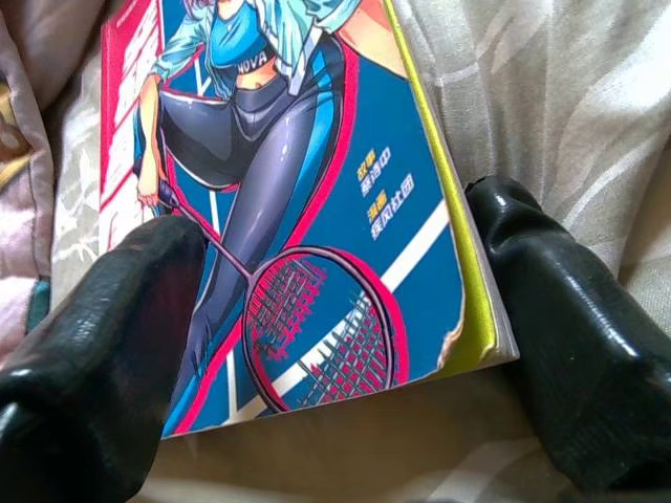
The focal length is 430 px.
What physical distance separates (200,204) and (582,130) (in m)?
0.11

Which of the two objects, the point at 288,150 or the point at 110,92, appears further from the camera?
the point at 110,92

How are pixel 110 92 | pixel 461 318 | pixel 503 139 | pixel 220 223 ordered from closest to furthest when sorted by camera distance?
pixel 461 318
pixel 503 139
pixel 220 223
pixel 110 92

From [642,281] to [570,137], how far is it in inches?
1.27

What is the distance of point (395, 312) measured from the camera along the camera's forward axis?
0.08m

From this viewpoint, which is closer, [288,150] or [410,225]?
[410,225]

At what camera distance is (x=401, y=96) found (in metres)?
0.09

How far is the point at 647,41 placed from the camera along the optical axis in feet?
0.26

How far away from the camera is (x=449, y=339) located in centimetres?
7.0

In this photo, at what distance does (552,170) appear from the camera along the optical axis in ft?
0.30

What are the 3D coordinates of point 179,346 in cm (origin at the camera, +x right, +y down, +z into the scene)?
(-3.0, 2.0, 8.3)

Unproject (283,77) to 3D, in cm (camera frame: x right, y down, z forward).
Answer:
(-1.3, -4.8, 11.9)

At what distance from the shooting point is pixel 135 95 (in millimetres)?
186

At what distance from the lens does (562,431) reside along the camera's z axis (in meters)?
0.07

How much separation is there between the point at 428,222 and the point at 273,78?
0.07m

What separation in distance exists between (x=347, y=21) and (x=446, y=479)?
0.353 ft

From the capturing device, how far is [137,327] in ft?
0.20

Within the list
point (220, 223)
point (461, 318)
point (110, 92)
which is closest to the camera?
point (461, 318)

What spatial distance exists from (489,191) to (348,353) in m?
0.04

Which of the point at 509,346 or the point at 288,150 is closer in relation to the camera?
the point at 509,346

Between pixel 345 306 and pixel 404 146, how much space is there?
0.114 ft

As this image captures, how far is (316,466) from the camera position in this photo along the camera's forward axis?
0.11 meters

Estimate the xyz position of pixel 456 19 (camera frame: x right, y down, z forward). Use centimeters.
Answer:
(3.3, -5.9, 10.8)
